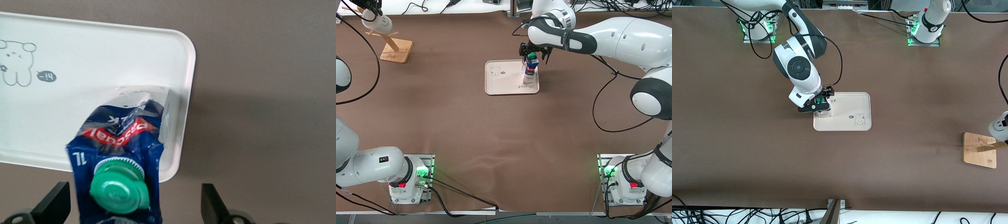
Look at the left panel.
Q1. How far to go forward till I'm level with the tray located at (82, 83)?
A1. 6.5 in

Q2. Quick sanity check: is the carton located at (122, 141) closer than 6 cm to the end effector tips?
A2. Yes

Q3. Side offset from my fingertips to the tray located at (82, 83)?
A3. Left: 3.5 in

